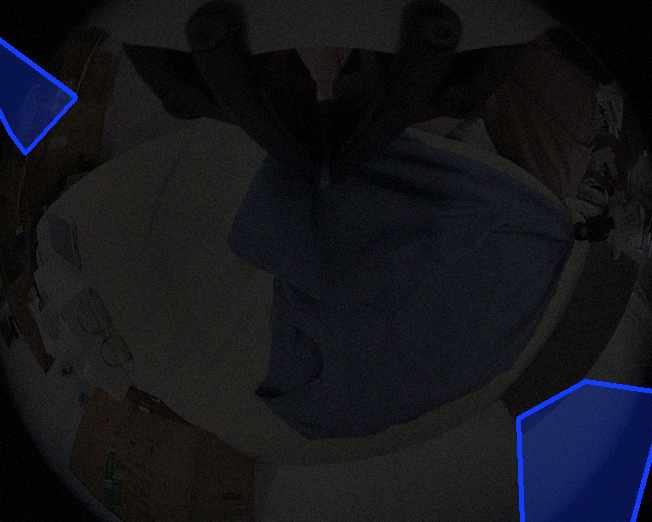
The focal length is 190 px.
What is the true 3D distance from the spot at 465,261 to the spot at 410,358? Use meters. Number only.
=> 0.134
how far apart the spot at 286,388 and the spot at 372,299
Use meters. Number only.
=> 0.165
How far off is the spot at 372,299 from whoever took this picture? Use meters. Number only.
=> 0.166
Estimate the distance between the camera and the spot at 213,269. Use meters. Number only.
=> 0.148
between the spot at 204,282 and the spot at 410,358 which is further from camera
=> spot at 410,358
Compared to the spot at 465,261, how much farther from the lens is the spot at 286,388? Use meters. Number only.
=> 0.039
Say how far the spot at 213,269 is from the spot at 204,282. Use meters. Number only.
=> 0.018
